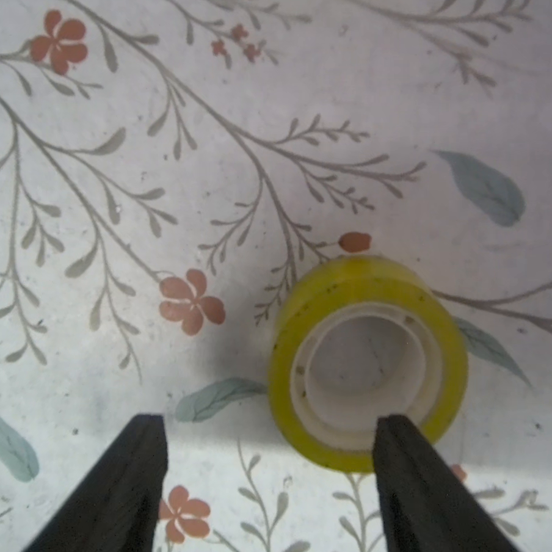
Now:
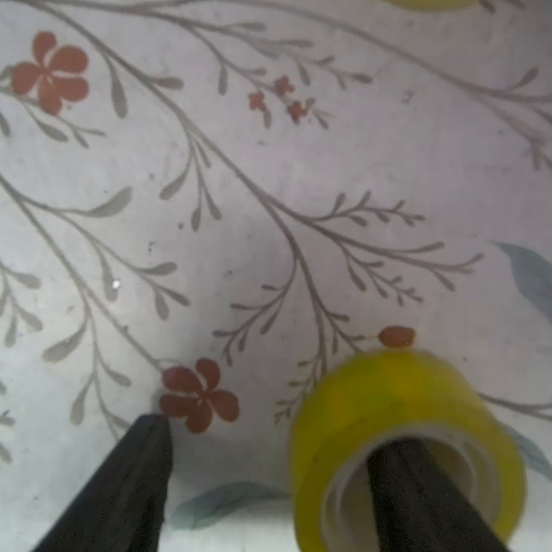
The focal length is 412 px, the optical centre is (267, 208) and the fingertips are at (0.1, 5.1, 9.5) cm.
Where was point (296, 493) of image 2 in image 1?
[269, 377]
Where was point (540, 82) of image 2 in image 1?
[460, 4]
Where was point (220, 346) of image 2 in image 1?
[205, 258]
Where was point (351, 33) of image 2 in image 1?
out of view
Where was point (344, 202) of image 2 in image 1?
[298, 126]
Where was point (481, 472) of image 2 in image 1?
[425, 345]
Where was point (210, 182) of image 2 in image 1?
[186, 118]
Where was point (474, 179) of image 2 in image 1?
[410, 96]
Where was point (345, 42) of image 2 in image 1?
out of view
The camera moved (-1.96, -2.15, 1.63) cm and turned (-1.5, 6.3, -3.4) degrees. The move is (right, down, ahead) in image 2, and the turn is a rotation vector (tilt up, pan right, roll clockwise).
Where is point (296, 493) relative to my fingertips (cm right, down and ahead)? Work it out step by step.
Same point in image 1: (269, 377)
Lens distortion: small
Without the rotation = (269, 377) rotated by (1.5, -6.3, 3.4) degrees = (214, 364)
Disparity in y = 364 - 493 = -129 px
Pixels from centre = 364 - 208 = 156 px
Depth = (focal length * move down - pixels from centre * move ahead) / disparity = (412 * (-2.15) - 156 * 1.63) / (-129) = (-885.8 - 254.28) / (-129) = -1140.08 / (-129) = 8.8 cm
Right of the camera: about 0.6 cm
Down from the camera: about 5.7 cm
From the fingertips = (right, down, depth) - fingertips = (0.6, 5.7, 8.8) - (0.1, 5.1, 9.5) = (0.5, 0.6, -0.7) cm
Between the fingers? yes
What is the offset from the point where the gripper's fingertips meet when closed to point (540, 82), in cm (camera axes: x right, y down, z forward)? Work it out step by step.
Same point in image 1: (460, 4)
Lens distortion: small
Without the rotation = (460, 4) rotated by (1.5, -6.3, 3.4) degrees = (421, 10)
Disparity in x = 421 - 540 = -119 px
Pixels from centre = 421 - 267 = 154 px
Depth = (focal length * move right - pixels from centre * move ahead) / disparity = (412 * (-1.96) - 154 * 1.63) / (-119) = (-807.52 - 251.02) / (-119) = -1058.54 / (-119) = 8.9 cm
Right of the camera: about 5.9 cm
Down from the camera: about -2.5 cm
From the fingertips = (right, down, depth) - fingertips = (5.9, -2.5, 8.9) - (0.1, 5.1, 9.5) = (5.8, -7.6, -0.6) cm
Between the fingers? no
